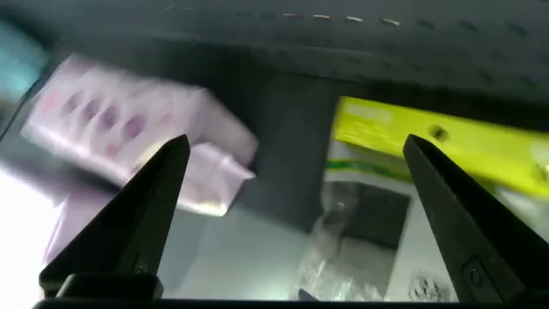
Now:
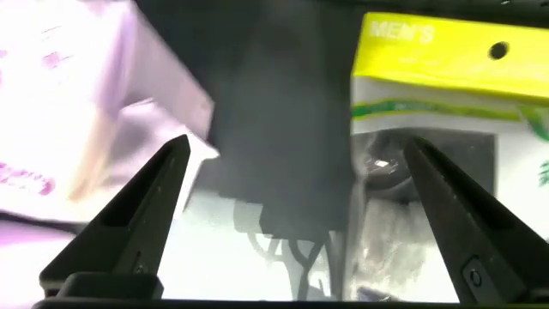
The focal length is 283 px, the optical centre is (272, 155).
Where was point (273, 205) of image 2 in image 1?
[269, 223]
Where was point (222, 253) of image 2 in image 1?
[231, 249]
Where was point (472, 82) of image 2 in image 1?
hidden
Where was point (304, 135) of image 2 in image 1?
[300, 177]
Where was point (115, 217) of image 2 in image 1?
on the gripper
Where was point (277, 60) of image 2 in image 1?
[293, 122]
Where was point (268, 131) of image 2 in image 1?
[277, 171]
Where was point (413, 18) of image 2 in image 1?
[377, 103]
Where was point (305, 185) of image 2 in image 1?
[294, 214]
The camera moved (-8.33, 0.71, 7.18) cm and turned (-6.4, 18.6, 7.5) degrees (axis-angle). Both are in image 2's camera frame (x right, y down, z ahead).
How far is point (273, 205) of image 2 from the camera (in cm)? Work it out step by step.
In image 1: (269, 223)
Lens distortion: small
Corrected for the turn = (269, 223) rotated by (6.4, -18.6, -7.5) degrees = (182, 199)
Shift in x = 182 - 273 = -91 px
Pixels from centre = 182 - 272 = -90 px
Depth = (focal length · move right - pixels from centre · move ahead) / shift = (283 · (-8.33) - (-90) · 7.18) / (-91) = (-2357.39 - (-646.2)) / (-91) = -1711.19 / (-91) = 18.8 cm
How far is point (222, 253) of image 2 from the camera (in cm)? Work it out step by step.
In image 1: (231, 249)
Lens distortion: small
Corrected for the turn = (231, 249) rotated by (6.4, -18.6, -7.5) degrees = (144, 233)
Shift in x = 144 - 222 = -78 px
Pixels from centre = 144 - 272 = -128 px
Depth = (focal length · move right - pixels from centre · move ahead) / shift = (283 · (-8.33) - (-128) · 7.18) / (-78) = (-2357.39 - (-919.04)) / (-78) = -1438.35 / (-78) = 18.4 cm
